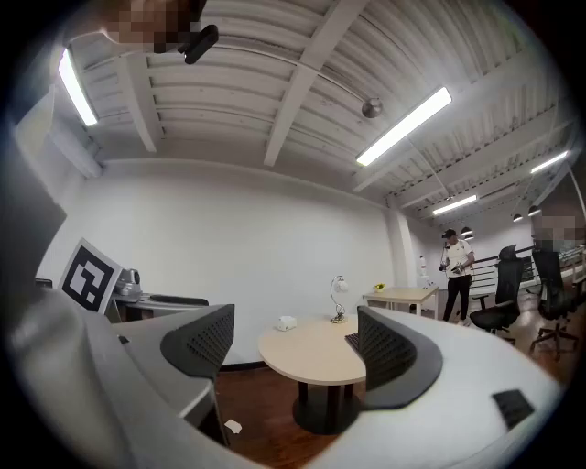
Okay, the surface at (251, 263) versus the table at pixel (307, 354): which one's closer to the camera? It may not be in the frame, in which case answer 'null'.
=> table at pixel (307, 354)
